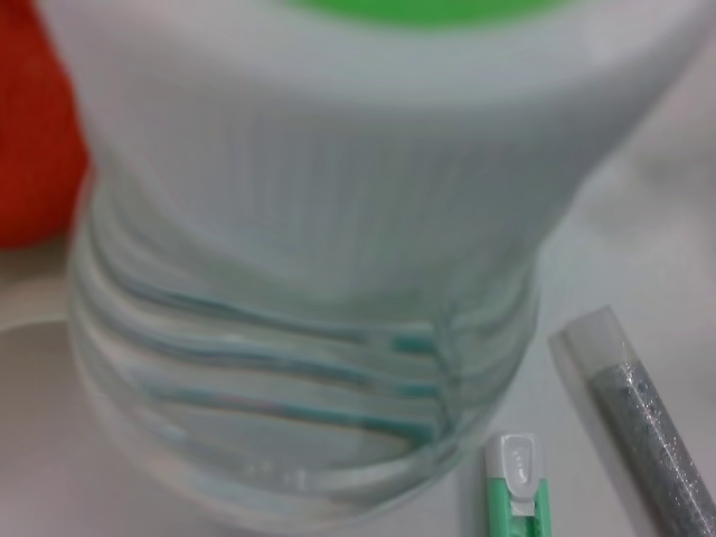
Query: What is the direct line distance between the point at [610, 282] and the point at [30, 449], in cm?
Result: 17.7 cm or so.
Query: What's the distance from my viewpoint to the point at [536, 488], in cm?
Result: Estimated at 19.0 cm.
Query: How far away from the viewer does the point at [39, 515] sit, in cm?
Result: 18.0 cm.
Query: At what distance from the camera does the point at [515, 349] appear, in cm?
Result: It's about 20.6 cm away.
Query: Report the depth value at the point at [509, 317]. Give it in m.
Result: About 0.209 m.
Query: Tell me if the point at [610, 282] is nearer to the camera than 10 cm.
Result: no
